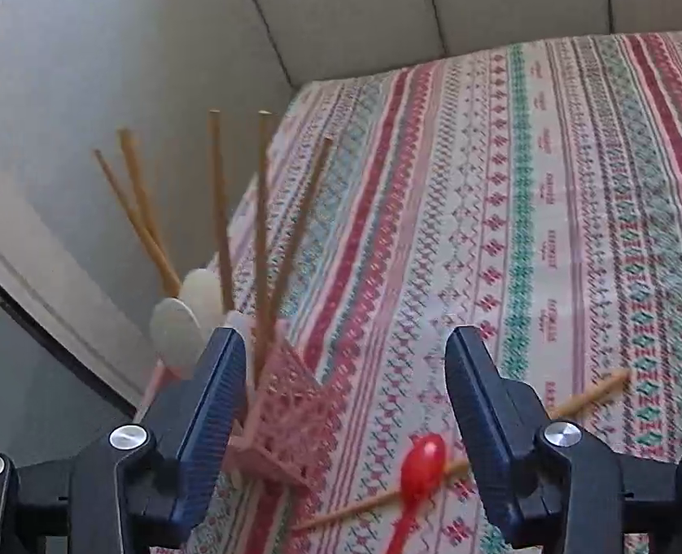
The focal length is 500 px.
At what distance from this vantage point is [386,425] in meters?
0.330

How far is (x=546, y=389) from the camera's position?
306mm

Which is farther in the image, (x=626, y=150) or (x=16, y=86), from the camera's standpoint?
(x=16, y=86)

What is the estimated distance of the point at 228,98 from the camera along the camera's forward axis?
943mm

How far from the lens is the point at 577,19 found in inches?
35.87

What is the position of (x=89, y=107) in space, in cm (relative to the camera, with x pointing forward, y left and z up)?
(60.2, 35.1, 22.5)

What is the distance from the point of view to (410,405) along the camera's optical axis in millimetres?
334

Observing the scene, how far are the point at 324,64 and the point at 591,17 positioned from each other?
0.655 m

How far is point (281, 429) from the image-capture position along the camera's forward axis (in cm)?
28.2

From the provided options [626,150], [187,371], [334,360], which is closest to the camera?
[187,371]

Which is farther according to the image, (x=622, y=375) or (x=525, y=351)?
(x=525, y=351)

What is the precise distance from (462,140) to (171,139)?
0.505 metres

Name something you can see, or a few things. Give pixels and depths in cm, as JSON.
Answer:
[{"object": "red-and-green patterned tablecloth", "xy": [647, 233], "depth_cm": 35.4}]

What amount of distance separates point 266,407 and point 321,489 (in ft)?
0.294

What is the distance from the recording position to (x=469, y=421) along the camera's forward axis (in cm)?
9.5

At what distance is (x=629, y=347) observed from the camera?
0.301 metres

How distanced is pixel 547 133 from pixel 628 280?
195 mm

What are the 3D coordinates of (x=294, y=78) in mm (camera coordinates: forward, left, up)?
(1196, 121, 501)
